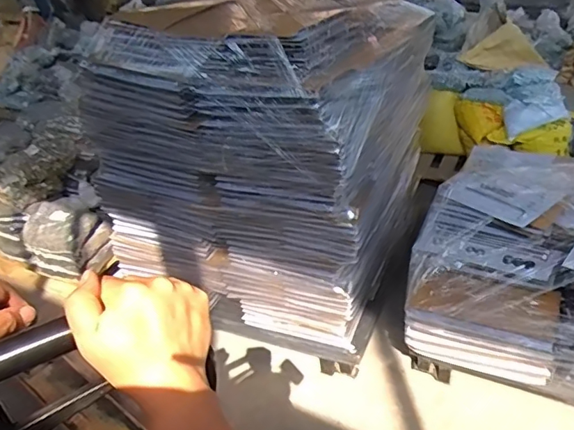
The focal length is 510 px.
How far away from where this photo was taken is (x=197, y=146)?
5.049ft

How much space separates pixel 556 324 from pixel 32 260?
2076mm

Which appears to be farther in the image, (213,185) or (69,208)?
(69,208)

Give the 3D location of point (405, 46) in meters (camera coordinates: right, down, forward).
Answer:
(0.393, -0.555, 1.646)

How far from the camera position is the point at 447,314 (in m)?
1.582

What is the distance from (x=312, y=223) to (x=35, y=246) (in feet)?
4.330

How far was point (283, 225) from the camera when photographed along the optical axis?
159.2 centimetres

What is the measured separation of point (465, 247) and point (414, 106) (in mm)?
573

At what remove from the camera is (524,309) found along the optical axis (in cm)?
150.1

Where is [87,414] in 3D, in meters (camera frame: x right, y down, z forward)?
(-0.615, 0.614, 1.627)

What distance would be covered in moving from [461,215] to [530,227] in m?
0.225

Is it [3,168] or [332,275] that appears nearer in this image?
[332,275]

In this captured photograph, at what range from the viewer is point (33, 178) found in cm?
233.8

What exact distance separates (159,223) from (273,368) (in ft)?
2.185

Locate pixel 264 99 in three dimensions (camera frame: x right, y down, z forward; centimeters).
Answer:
(-5.9, -31.1, 135.8)

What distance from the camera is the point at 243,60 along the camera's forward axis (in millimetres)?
1396

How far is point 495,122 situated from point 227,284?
1.608 meters

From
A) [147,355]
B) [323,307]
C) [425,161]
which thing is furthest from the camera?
[425,161]

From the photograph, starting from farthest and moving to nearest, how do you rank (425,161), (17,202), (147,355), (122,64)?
(425,161), (17,202), (122,64), (147,355)

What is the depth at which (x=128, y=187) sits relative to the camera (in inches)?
69.38

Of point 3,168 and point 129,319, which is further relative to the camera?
point 3,168

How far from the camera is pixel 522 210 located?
1674mm

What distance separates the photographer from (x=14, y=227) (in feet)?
7.494
